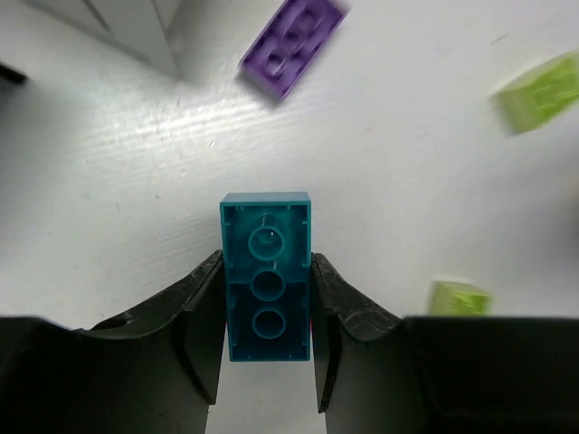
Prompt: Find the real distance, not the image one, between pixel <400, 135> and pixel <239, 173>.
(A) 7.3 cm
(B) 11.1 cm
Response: (B)

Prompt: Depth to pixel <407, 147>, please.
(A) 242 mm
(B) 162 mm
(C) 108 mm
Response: (A)

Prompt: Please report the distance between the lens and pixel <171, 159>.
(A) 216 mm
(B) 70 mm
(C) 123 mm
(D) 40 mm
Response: (A)

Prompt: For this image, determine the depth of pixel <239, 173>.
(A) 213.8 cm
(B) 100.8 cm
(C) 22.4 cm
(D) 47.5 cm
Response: (C)

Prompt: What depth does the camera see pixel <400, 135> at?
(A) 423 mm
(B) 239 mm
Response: (B)

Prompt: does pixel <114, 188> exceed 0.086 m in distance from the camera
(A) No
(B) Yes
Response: (B)

